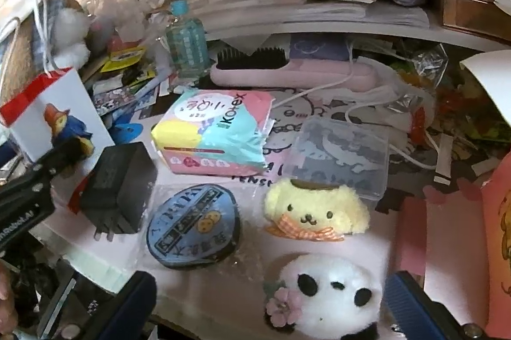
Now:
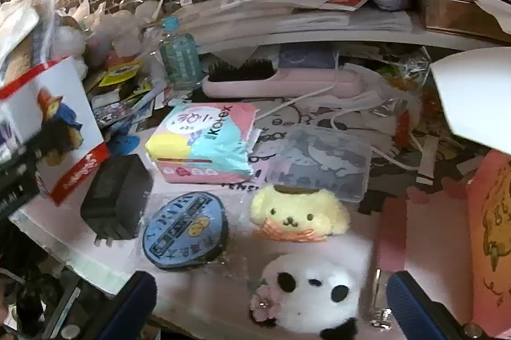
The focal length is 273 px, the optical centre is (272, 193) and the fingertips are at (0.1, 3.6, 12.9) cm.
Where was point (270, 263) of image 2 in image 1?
[289, 264]
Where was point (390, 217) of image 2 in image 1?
[409, 217]
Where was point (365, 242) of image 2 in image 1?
[383, 242]
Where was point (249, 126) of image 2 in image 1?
[266, 115]
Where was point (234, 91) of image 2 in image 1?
[243, 79]
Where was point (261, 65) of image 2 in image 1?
[273, 54]
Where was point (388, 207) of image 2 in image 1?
[408, 206]
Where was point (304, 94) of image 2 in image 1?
[317, 85]
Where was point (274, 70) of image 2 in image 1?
[286, 60]
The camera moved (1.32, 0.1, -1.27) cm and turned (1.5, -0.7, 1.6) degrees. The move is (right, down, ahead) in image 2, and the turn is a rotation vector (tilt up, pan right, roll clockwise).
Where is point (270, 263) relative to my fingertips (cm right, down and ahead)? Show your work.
In image 1: (289, 264)
Lens distortion: small
Corrected for the turn = (289, 264) rotated by (-1.5, 0.7, -1.6) degrees = (295, 271)
Disparity in x = 295 − 270 = 25 px
Pixels from centre = 295 − 272 = 23 px
Depth = (focal length × move right − pixels from centre × move ahead) ÷ disparity = (273 × 1.32 − 23 × (-1.27)) ÷ 25 = (360.36 − (-29.21)) ÷ 25 = 389.57 ÷ 25 = 15.6 cm
Right of the camera = (x − centre x) × depth ÷ focal length = (270 − 272) × 15.6 ÷ 273 = -0.1 cm
Down from the camera = (y − centre y) × depth ÷ focal length = (263 − 193) × 15.6 ÷ 273 = 4.0 cm
From the fingertips = (right, down, depth) − fingertips = (-0.1, 4.0, 15.6) − (0.1, 3.6, 12.9) = (-0.2, 0.4, 2.7) cm
Between the fingers? no
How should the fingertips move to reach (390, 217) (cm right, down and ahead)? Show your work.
In image 1: (409, 217)
Lens distortion: too large to triangulate
Depth by eye ≈ 17.9 cm
Right of the camera ≈ 8.3 cm
Down from the camera ≈ 1.7 cm
From the fingertips = (right, down, depth) − fingertips = (8.3, 1.7, 17.9) − (0.1, 3.6, 12.9) = (8.2, -1.9, 5.0) cm
Between the fingers? no
